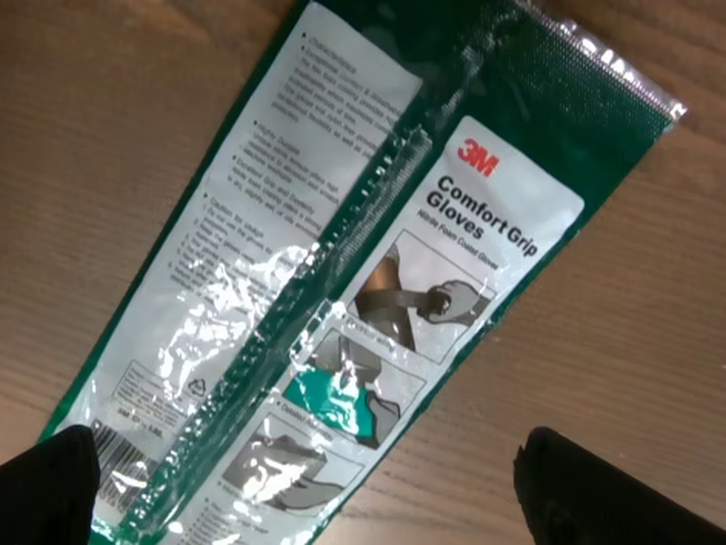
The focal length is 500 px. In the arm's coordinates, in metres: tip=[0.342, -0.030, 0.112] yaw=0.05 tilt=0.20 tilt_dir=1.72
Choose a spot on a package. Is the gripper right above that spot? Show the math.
Package: pixel (442, 125)
Spot straight below the gripper: (307, 297)
Offset right in the picture ≈ 0.047 m
Offset up in the picture ≈ 0.065 m
Picture right, in the arm's axes = (cos(yaw), sin(yaw)) = (cos(0.05), sin(0.05)) = (0.999, 0.050)
Picture up, in the arm's axes = (-sin(yaw), cos(yaw)) = (-0.050, 0.999)
Move = offset right * picture right + offset up * picture up = 0.047 * (0.999, 0.050) + 0.065 * (-0.050, 0.999) = (0.044, 0.067) m
New position = tip + move = (0.342, -0.030) + (0.044, 0.067) = (0.386, 0.037) m
Length of the move = sqrt(0.044^2 + 0.067^2) = 0.080 m
Lined up (within 0.02 m)? 0.080 >= 0.02, so no
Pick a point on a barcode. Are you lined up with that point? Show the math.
Barcode: pixel (126, 467)
Spot straight below the gripper: (307, 297)
Offset right in the picture ≈ -0.080 m
Offset up in the picture ≈ -0.084 m
Picture right, in the arm's axes = (cos(yaw), sin(yaw)) = (cos(0.05), sin(0.05)) = (0.999, 0.050)
Picture up, in the arm's axes = (-sin(yaw), cos(yaw)) = (-0.050, 0.999)
Move = offset right * picture right + offset up * picture up = -0.080 * (0.999, 0.050) + (-0.084) * (-0.050, 0.999) = (-0.076, -0.088) m
New position = tip + move = (0.342, -0.030) + (-0.076, -0.088) = (0.266, -0.118) m
Length of the move = sqrt((-0.076)^2 + (-0.088)^2) = 0.116 m
Lined up (within 0.02 m)? 0.116 >= 0.02, so no
